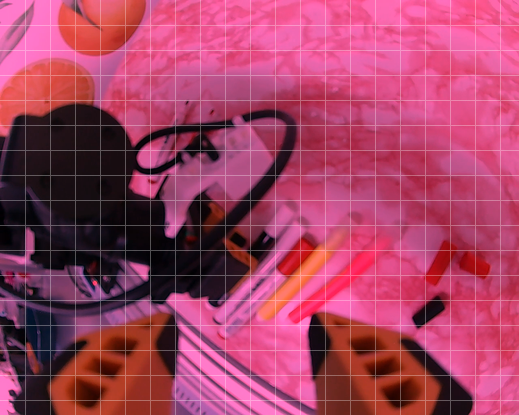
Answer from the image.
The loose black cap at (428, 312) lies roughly 0.178 meters from the fingertips.
